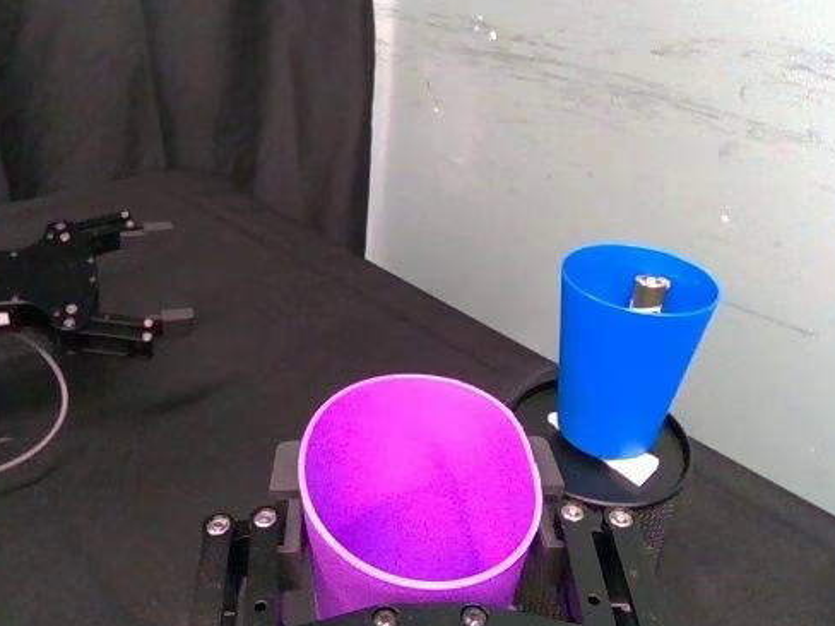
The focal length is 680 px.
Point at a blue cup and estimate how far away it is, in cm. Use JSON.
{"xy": [635, 368], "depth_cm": 26.8}
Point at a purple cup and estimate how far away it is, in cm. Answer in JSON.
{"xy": [414, 493], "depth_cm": 16.8}
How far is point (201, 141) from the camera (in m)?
0.919
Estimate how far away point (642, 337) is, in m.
0.259
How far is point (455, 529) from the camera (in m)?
0.167
